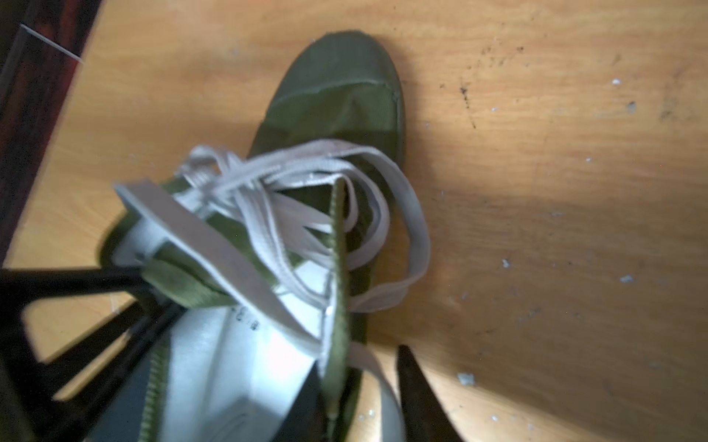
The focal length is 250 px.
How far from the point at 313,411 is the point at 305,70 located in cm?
19.0

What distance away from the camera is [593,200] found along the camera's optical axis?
0.116 meters

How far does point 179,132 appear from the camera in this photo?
238 mm

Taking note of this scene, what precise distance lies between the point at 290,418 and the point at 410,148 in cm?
13.4

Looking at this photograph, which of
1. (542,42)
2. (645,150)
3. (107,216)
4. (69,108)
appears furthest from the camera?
(69,108)

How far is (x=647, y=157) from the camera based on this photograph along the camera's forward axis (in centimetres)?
11.2

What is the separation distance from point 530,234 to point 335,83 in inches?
5.64

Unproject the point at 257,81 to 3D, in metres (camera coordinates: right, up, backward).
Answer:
(-0.085, 0.110, -0.212)

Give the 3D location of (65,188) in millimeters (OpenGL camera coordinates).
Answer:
(-349, 34, -297)

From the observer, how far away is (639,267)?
106mm

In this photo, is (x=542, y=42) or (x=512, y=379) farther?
(x=542, y=42)

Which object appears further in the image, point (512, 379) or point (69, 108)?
point (69, 108)

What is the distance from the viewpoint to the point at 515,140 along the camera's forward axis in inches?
5.20

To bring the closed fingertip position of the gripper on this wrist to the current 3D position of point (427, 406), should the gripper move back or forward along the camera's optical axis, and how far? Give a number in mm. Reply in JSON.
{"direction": "back", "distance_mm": 29}

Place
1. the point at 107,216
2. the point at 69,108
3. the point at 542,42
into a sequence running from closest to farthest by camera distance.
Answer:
the point at 542,42, the point at 107,216, the point at 69,108

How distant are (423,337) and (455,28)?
0.174m

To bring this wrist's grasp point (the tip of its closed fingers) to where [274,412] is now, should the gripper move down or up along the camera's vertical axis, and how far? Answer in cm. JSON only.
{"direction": "down", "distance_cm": 5.9}

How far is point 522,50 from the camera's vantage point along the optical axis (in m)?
0.139

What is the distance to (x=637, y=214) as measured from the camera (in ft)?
0.359

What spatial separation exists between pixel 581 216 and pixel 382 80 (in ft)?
0.417

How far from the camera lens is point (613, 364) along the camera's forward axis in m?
0.103

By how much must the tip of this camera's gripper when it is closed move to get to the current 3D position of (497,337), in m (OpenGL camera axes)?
(0.067, -0.003, -0.024)

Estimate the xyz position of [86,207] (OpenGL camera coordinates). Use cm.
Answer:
(-29.9, 1.2, -27.3)

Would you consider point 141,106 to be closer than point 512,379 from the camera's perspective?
No

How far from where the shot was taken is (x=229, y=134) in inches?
8.31

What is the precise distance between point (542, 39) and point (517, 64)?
1.7cm

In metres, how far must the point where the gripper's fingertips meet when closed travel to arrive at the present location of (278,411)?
0.093
